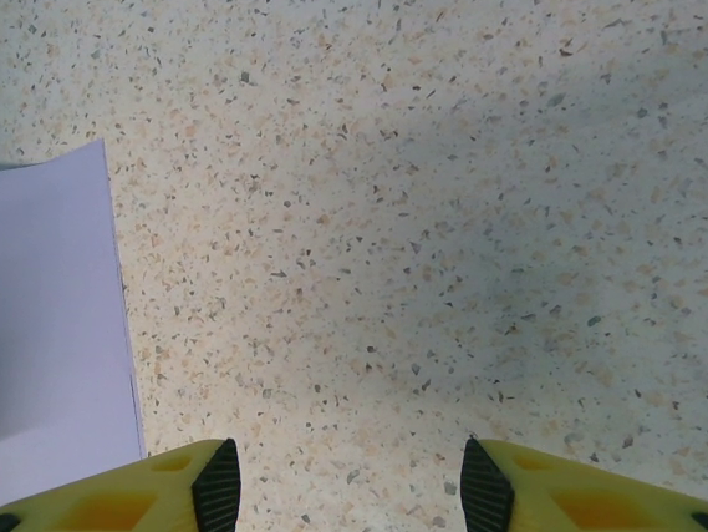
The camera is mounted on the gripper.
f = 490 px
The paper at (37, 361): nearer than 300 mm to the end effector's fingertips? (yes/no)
yes
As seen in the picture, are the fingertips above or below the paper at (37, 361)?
below
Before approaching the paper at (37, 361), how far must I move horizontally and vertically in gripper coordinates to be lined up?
left: 124 mm and down: 42 mm
